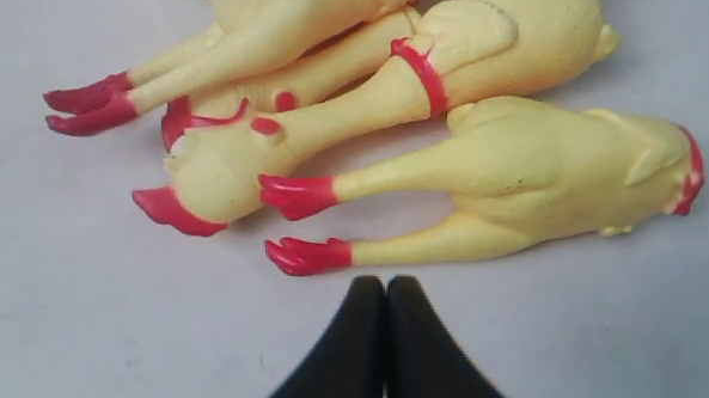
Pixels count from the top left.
How much lateral travel brings the tool tip in line with the red collar near <695, 178>, in mm? Reply in plain English.
Taken left-right from the claw, the red collar near <695, 178> is located 158 mm right.
For this image, determine the depth of the red collar near <695, 178>. Give it in mm. Reply in plain English.
Along the camera's viewing axis, the red collar near <695, 178> is 302 mm out.
